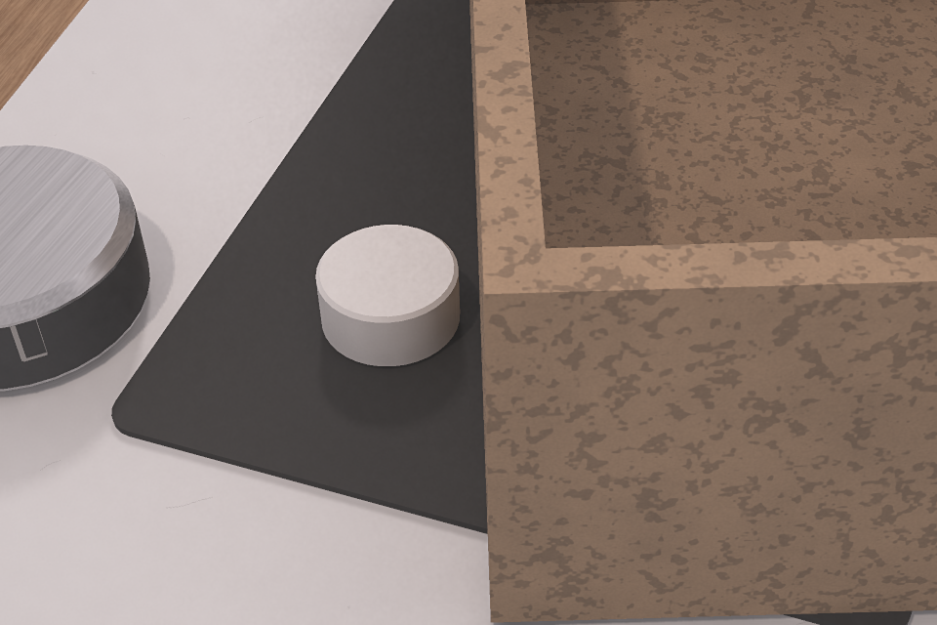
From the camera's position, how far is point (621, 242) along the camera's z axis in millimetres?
481

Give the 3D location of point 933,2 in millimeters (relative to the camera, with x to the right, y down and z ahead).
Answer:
(185, -123, 578)

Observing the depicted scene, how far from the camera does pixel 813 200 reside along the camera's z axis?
0.494 meters

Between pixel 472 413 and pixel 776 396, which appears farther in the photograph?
pixel 472 413

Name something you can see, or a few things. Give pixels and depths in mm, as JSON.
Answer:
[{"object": "cylinder", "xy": [388, 295], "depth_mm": 439}]

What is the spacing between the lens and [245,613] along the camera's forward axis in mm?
388

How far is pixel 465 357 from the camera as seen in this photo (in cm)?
45.0

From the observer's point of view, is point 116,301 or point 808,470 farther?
point 116,301

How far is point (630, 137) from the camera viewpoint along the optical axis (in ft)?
1.709

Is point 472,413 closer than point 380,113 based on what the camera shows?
Yes

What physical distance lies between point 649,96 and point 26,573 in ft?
0.914

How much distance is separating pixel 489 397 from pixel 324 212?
7.71 inches

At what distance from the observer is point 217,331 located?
46.0cm

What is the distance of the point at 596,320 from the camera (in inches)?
11.94

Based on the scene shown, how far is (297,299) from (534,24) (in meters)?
0.170

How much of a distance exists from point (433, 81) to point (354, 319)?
0.150 meters

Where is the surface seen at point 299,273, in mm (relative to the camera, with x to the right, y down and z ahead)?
(-56, -13, 478)

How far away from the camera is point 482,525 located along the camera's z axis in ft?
1.326
